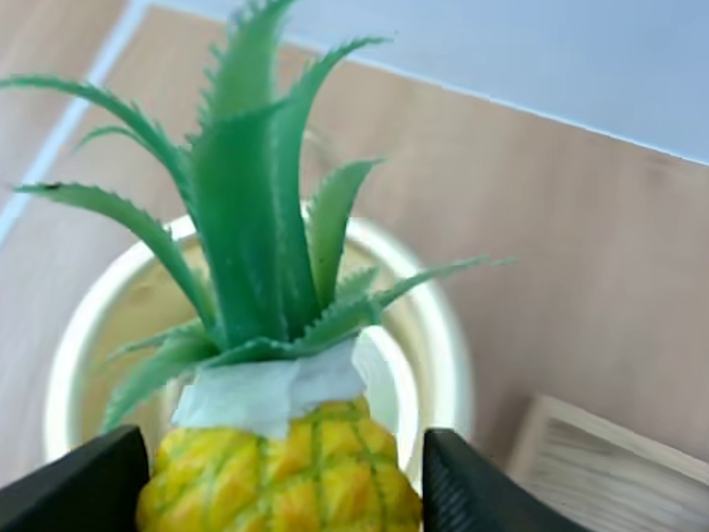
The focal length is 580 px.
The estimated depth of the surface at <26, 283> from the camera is 33 centimetres.
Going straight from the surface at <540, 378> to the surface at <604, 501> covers 6 centimetres.
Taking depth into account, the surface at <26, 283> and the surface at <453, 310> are 24 centimetres apart.
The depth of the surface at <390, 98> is 34 centimetres.
